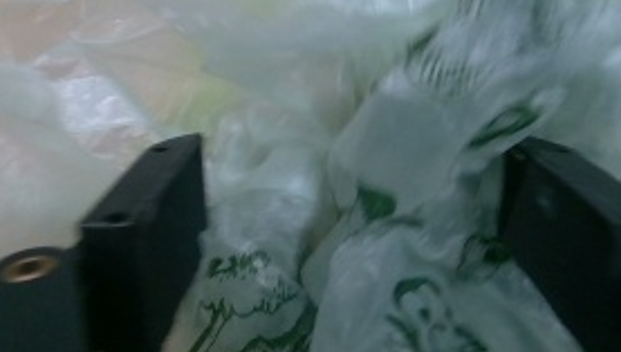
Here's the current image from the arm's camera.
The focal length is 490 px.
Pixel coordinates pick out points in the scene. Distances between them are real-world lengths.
What is the direct line distance between the spot at pixel <36, 79> and the spot at pixel <160, 126>? Answer in a sentence. Between the spot at pixel <36, 79> and the spot at pixel <160, 126>, the distance is 1.7 inches.
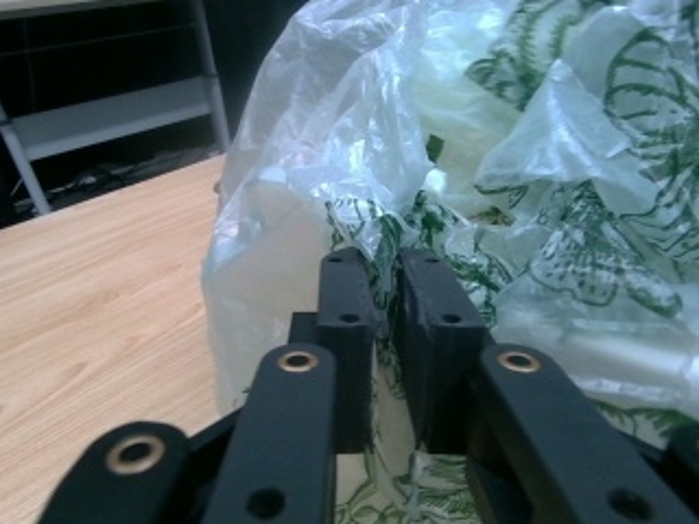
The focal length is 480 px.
What is the direct line distance between the spot at pixel <586, 315> and the spot at pixel <22, 448>? Answer in a sentence. Between the spot at pixel <586, 315> and the spot at pixel <22, 448>, the distance is 11.3 inches.
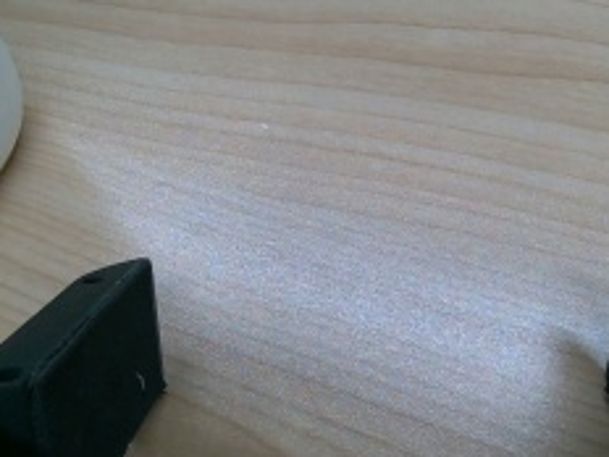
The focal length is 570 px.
What is the direct line distance between the spot at pixel <337, 77> and the spot at pixel <182, 72>? Answer in a sentence. Between the spot at pixel <337, 77> and the spot at pixel <182, 72>, the distance is 1.5 inches.
